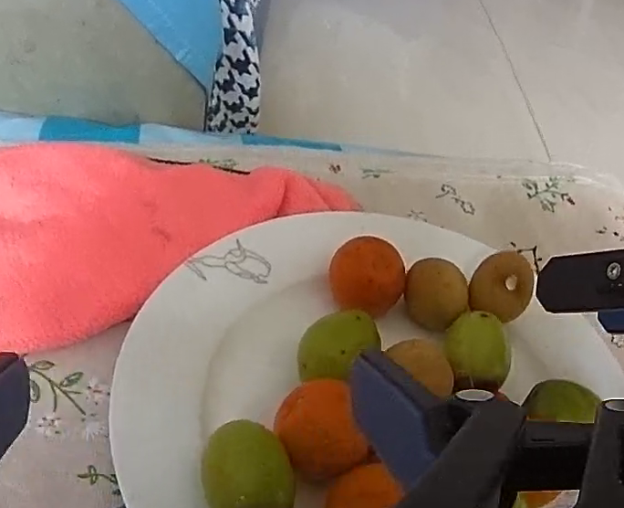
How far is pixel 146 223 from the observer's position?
0.921 feet

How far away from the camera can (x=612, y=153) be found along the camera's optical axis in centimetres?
112.5

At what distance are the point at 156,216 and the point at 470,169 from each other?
194 mm

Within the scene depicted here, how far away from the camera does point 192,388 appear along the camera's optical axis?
0.774ft

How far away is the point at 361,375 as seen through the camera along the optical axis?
0.136 m

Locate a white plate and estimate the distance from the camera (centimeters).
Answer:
[165,373], 23.4 centimeters

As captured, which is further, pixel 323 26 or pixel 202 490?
pixel 323 26

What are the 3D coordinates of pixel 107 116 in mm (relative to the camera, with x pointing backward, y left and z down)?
(-378, 118, -80)

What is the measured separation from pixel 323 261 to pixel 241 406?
3.19 inches

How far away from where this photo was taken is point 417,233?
314mm

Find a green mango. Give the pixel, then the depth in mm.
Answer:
[247, 473], 194 mm

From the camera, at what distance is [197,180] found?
0.312 m

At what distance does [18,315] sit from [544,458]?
0.672ft

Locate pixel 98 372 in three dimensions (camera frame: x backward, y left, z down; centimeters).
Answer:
(-24.5, 7.9, 4.5)

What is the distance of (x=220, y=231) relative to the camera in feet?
0.953

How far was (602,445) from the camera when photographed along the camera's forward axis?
0.088 m

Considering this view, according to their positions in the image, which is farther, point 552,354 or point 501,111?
point 501,111

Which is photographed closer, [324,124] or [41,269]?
[41,269]

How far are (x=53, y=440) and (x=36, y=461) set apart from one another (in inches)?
0.41
